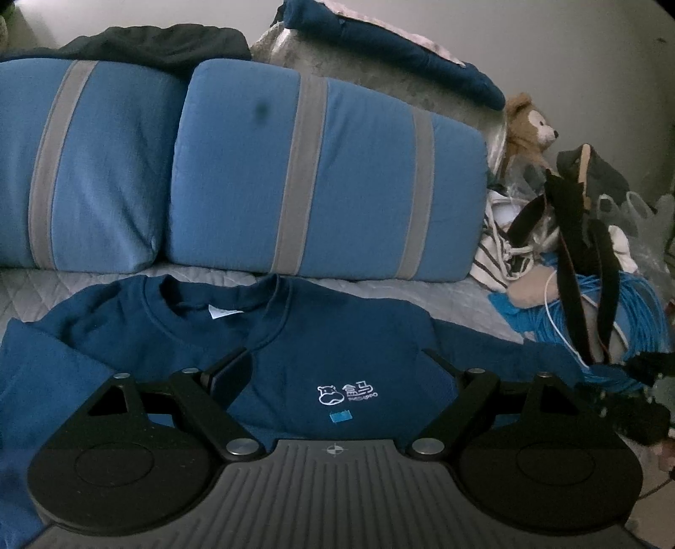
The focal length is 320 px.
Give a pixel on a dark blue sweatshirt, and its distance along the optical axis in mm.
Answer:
[321, 338], 356 mm

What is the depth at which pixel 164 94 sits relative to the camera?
335 millimetres

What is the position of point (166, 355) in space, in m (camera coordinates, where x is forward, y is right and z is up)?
(0.264, -0.161, -0.069)

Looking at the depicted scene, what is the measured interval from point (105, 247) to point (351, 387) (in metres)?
0.356

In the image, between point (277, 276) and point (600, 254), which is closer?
point (277, 276)

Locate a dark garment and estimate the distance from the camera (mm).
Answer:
[160, 42], 333 mm

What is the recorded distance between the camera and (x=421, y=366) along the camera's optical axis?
0.132m

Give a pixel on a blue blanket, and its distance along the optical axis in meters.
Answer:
(401, 55), 0.456 meters

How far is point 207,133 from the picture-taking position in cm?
36.4

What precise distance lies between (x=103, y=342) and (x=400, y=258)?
0.448 meters

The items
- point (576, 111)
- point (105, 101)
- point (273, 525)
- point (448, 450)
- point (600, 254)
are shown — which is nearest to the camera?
point (273, 525)

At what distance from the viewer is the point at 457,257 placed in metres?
0.574

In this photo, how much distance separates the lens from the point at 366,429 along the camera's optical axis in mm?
261

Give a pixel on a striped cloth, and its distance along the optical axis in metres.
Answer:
(498, 249), 0.556 metres

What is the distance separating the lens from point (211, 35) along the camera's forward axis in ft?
1.240

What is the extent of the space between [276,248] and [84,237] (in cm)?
27.8

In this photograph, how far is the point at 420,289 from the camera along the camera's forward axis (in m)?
0.529

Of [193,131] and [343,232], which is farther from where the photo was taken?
[343,232]

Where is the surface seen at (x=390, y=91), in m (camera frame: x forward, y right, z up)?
(0.541, 0.111, 0.388)

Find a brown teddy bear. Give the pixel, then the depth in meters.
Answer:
[530,127], 0.727 meters

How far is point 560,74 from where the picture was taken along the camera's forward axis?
30.36 inches

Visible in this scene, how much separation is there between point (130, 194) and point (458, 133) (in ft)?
1.830

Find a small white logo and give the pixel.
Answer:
(350, 391)
